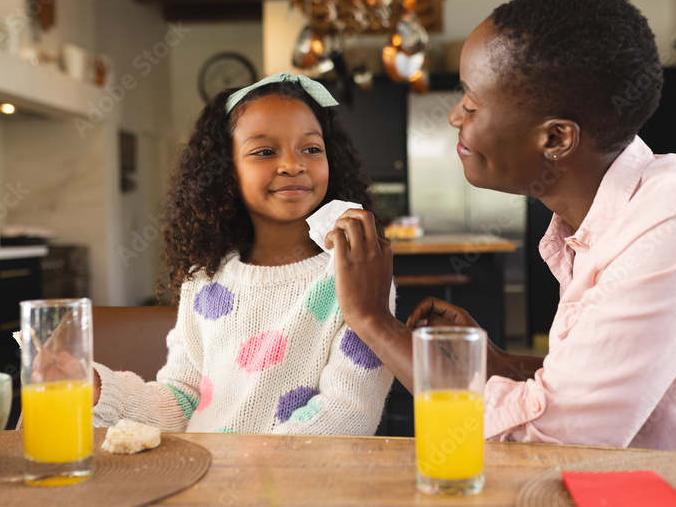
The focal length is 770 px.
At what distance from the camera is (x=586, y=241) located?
3.53 feet

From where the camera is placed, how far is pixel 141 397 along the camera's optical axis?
129cm

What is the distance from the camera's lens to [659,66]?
102 cm

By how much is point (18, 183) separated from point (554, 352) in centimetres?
652

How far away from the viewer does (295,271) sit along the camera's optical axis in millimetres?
1466

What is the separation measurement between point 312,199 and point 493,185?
17.1 inches

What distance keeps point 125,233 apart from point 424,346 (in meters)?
7.19

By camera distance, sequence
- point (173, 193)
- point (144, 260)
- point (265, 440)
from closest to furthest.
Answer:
point (265, 440), point (173, 193), point (144, 260)

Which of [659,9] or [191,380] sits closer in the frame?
[191,380]

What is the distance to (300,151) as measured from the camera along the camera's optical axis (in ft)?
4.94

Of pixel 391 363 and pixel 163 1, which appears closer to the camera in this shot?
pixel 391 363

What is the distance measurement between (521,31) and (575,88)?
11 cm

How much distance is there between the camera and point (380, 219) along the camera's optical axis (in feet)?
5.51

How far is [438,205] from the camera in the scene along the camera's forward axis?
21.8 feet

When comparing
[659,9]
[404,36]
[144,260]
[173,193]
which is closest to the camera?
[173,193]

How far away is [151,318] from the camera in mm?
1527

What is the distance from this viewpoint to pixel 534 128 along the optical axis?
3.45ft

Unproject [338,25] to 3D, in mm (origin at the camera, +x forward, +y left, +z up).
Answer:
(4893, -5, 1457)

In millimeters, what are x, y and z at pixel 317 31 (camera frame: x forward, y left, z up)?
(4981, 131, 1441)

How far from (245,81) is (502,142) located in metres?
7.94

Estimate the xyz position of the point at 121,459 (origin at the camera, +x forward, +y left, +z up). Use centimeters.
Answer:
(85, 23, -22)

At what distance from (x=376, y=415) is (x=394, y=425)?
72.4 inches

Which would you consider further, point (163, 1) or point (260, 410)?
point (163, 1)
